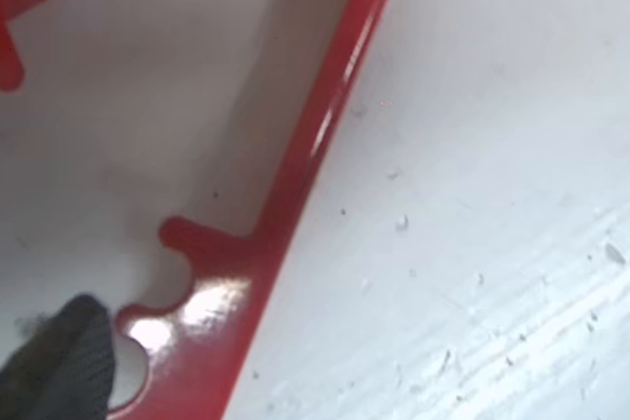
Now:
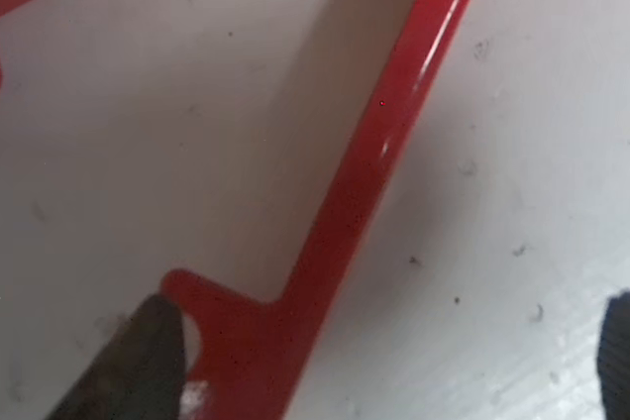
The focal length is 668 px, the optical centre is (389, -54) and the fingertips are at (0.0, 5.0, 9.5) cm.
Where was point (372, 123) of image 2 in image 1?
[318, 95]
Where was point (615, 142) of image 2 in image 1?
[470, 97]
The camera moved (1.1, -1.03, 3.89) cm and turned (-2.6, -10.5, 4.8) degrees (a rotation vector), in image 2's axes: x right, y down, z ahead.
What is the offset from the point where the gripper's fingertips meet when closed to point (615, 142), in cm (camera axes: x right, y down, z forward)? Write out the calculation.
Match in image 1: (470, 97)
Lens distortion: small
Without the rotation = (470, 97) rotated by (2.6, 10.5, -4.8) degrees = (609, 58)
Parallax in y = 58 - 142 = -84 px
Pixels from centre = 58 - (-54) = 112 px
Depth = (focal length * move down - pixels from centre * move ahead) / parallax = (668 * (-1.03) - 112 * 3.89) / (-84) = (-688.04 - 435.68) / (-84) = -1123.72 / (-84) = 13.4 cm
Right of the camera ≈ 4.5 cm
Down from the camera ≈ 3.6 cm
Offset = (right, down, depth) - fingertips = (4.5, 3.6, 13.4) - (0.0, 5.0, 9.5) = (4.5, -1.4, 3.9) cm
Is that point where the fingertips would close? no
